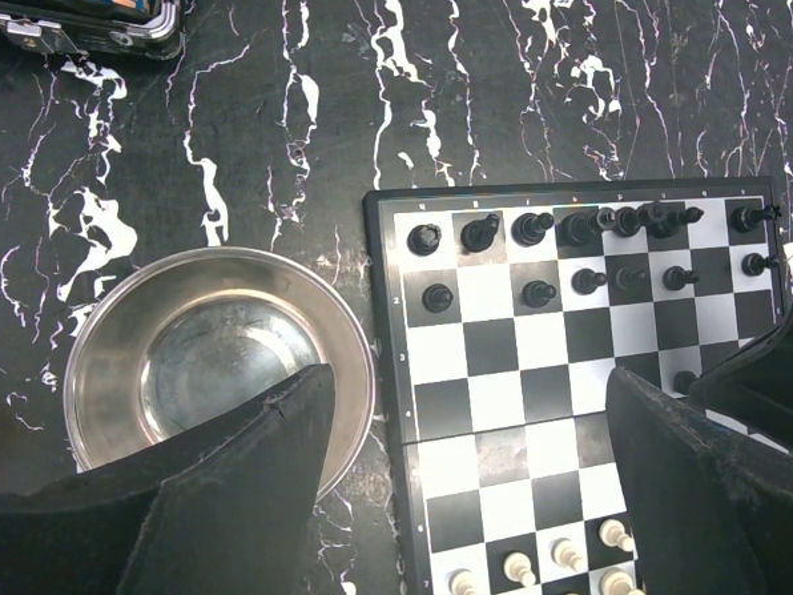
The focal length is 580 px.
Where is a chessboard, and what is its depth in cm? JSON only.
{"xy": [551, 282], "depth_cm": 34.9}
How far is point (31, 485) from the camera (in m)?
0.285
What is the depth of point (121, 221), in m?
0.299
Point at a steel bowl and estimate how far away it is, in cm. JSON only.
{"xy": [222, 318], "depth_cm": 30.2}
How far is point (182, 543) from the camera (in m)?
0.074
